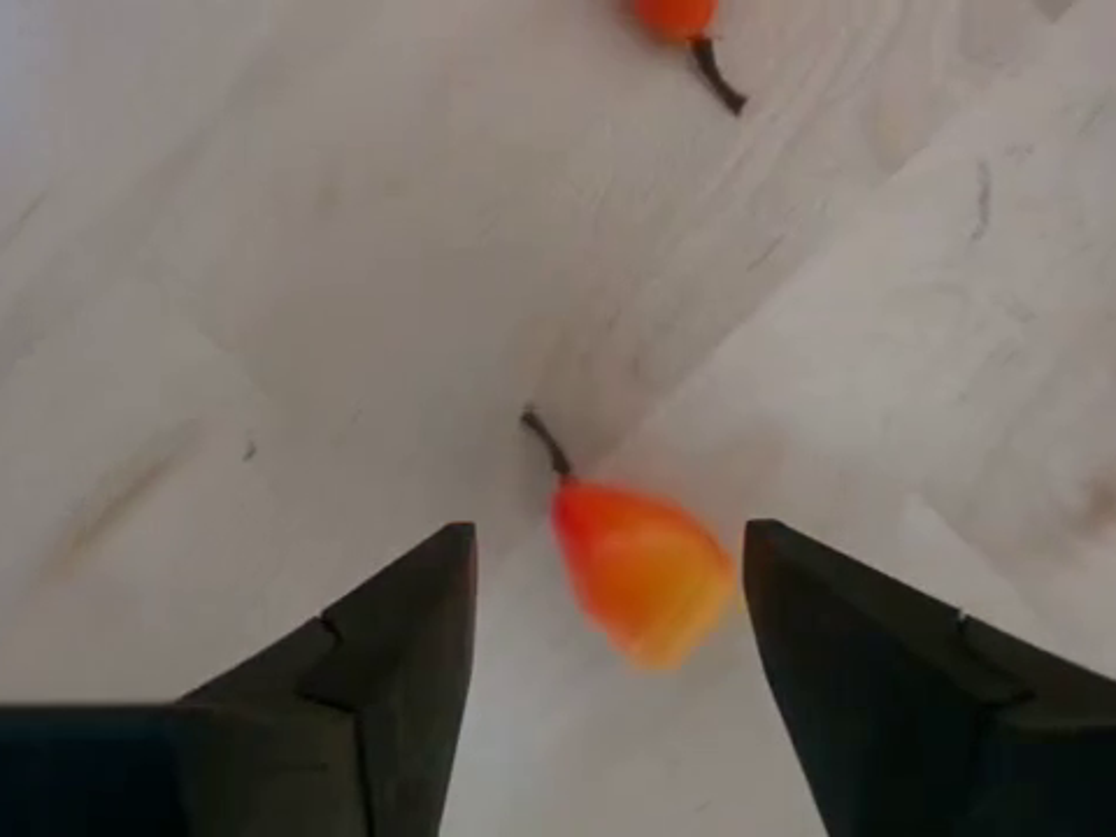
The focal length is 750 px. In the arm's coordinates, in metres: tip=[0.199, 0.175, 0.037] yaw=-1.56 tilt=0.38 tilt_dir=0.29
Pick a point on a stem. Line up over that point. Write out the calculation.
Stem: at (559, 456)
Where the gripper would land: (610, 525)
Gap right in the image ~ -0.011 m
Gap up in the image ~ 0.012 m
Image right, in the arm's axes = (cos(yaw), sin(yaw)) = (cos(-1.56), sin(-1.56)) = (0.011, -1.000)
Image up, in the arm's axes = (-sin(yaw), cos(yaw)) = (1.000, 0.011)
Move = gap right * image right + gap up * image up = -0.011 * (0.011, -1.000) + 0.012 * (1.000, 0.011) = (0.012, 0.011) m
Goal = tip + move = (0.199, 0.175) + (0.012, 0.011) = (0.211, 0.186) m
Length of the move = sqrt(0.012**2 + 0.011**2) = 0.016 m
Lined up before moving (within 0.02 m)? 0.016 < 0.02, so yes
